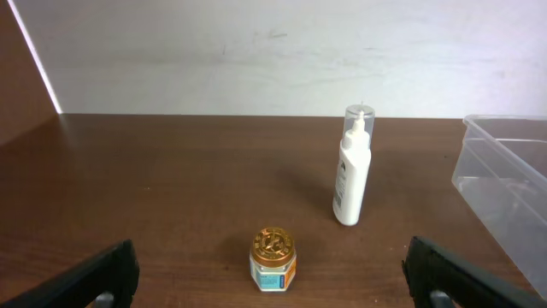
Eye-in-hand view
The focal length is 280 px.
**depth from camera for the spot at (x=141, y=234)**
around 33.3 centimeters

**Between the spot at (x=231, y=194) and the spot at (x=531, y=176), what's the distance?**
around 33.8 centimeters

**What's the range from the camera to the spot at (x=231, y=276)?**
around 28.3 centimeters

